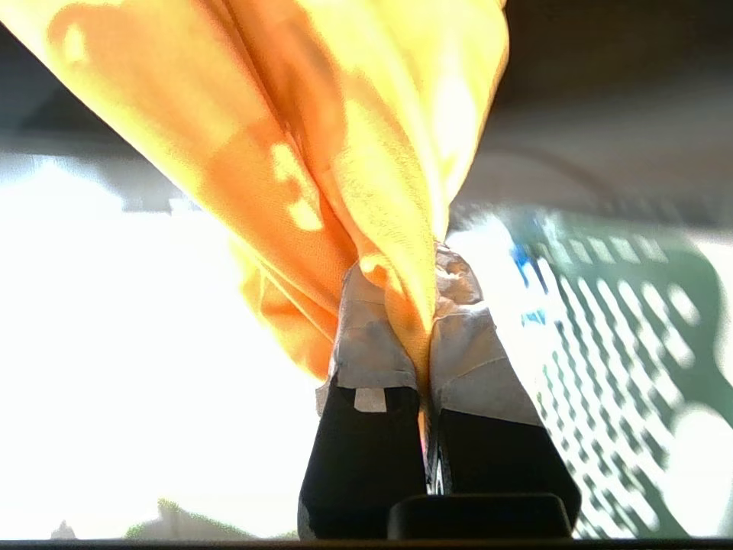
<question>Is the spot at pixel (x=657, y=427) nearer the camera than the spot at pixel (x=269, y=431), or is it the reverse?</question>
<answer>The spot at pixel (x=657, y=427).</answer>
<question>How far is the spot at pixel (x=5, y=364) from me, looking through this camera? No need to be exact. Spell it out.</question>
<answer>Fifty-six centimetres.</answer>
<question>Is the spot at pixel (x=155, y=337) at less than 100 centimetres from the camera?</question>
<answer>Yes.</answer>
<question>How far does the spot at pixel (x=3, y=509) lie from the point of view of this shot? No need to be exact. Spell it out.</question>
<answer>Fifty-seven centimetres.</answer>
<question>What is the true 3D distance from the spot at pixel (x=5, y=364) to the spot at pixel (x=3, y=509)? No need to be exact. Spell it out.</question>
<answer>Seventeen centimetres.</answer>
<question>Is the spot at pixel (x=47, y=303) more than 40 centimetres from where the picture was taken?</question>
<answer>Yes.</answer>
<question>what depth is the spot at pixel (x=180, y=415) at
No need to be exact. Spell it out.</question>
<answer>Sixty-one centimetres.</answer>
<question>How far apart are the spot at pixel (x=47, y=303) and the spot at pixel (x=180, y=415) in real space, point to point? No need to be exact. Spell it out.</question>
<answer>Twenty centimetres.</answer>
